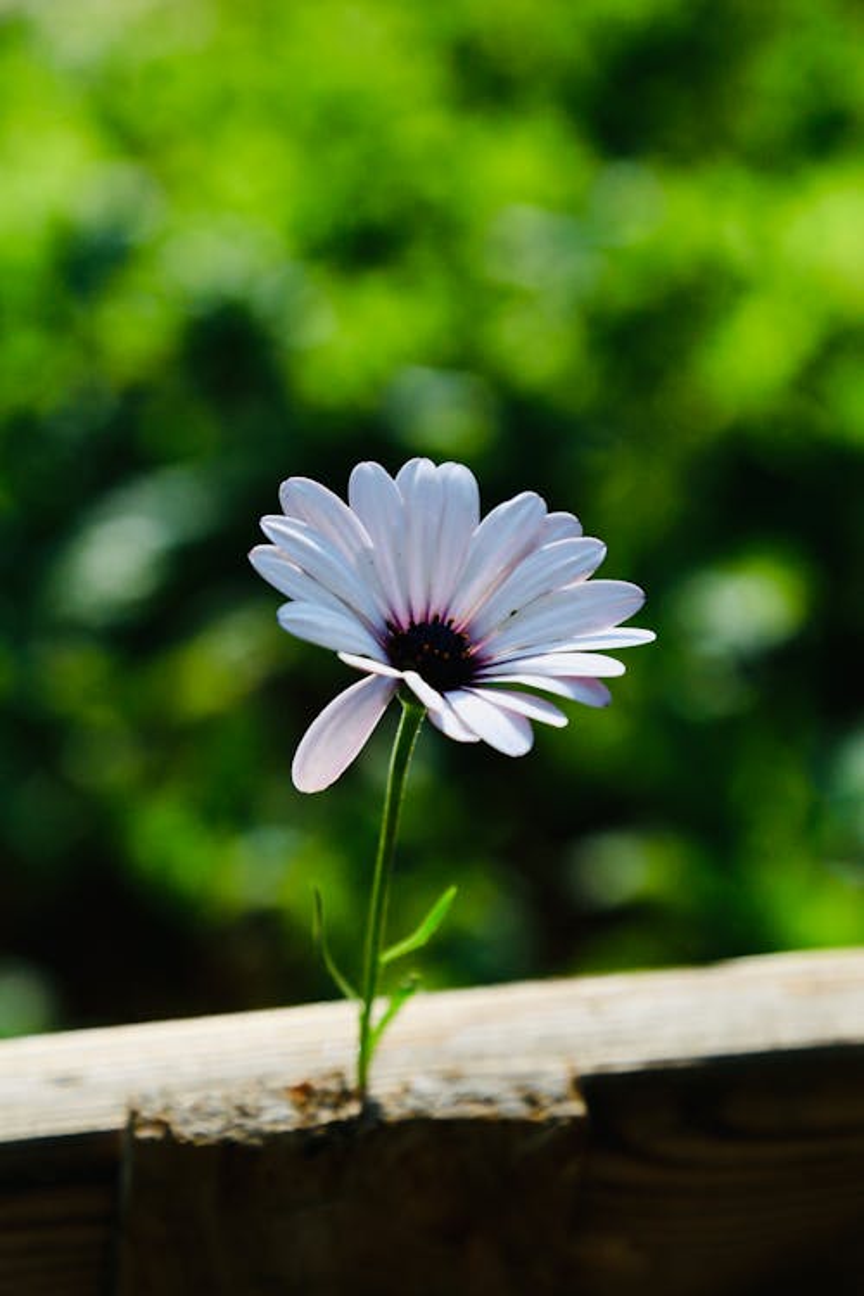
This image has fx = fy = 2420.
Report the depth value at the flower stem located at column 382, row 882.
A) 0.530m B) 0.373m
B)
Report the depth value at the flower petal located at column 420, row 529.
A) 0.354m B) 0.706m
A)
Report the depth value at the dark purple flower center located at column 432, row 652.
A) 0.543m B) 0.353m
B)
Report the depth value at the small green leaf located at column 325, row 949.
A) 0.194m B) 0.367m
B)
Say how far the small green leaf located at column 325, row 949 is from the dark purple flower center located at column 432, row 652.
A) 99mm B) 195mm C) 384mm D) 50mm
D)
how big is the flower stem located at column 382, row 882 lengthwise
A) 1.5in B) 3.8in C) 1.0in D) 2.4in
D)
